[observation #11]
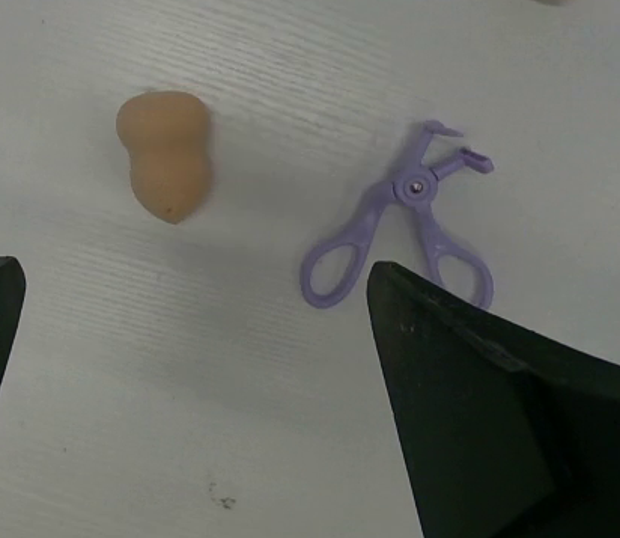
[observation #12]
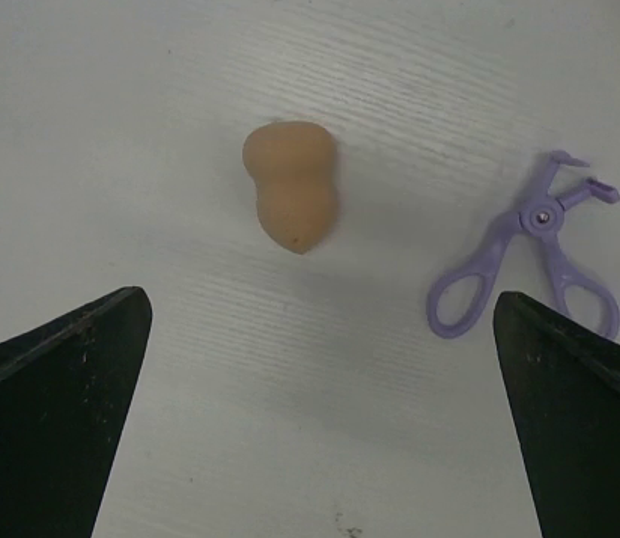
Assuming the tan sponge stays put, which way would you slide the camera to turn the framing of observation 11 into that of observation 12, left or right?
Left.
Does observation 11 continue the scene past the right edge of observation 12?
Yes.
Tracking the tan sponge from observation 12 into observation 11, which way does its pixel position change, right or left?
Left.
